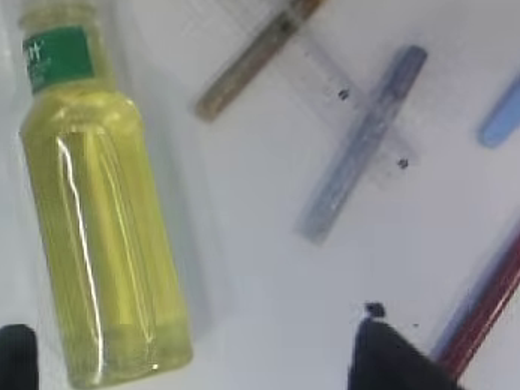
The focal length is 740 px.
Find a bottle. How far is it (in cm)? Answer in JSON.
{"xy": [116, 287], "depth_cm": 33.5}
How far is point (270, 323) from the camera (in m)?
0.398
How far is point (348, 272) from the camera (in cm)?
40.5
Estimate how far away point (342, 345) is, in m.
0.400
